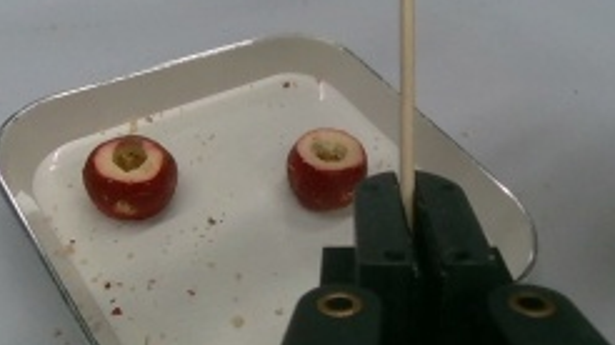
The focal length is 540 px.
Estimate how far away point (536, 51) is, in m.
0.328
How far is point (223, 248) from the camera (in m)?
0.184
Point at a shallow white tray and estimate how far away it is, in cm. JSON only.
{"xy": [183, 281], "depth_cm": 17.3}
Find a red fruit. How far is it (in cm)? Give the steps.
Pixel: (131, 168)
Opposite edges: (130, 136), (130, 218)
Size in pixels = 218 - 136 = 82 px
Physical size: about 2.8 cm
Depth = focal length * physical size / size in pixels = 540 * 2.8 / 82 = 18.4 cm
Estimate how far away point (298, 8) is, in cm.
30.1
